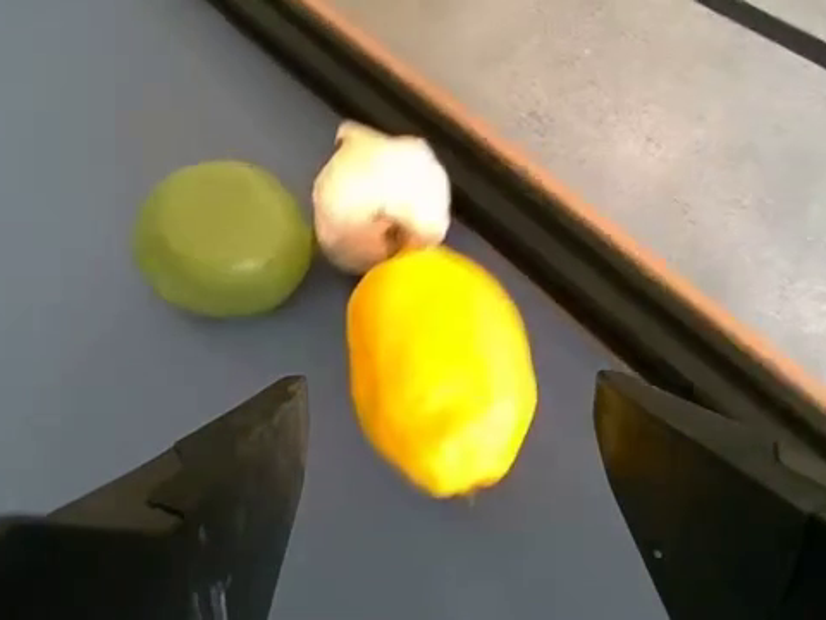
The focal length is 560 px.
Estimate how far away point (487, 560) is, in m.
0.158
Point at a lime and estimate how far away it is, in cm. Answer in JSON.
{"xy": [222, 240], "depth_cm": 16.4}
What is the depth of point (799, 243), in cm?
108.9
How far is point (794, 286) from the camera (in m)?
1.051
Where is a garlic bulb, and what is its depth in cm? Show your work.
Position in the image: (381, 195)
Edge pixels: (313, 187), (449, 220)
Apparent size = √((449 - 313)² + (220 - 187)²) = 140 px
Actual size ≈ 4.2 cm
Depth = focal length · actual size / apparent size = 560 · 4.2 / 140 = 16.8 cm
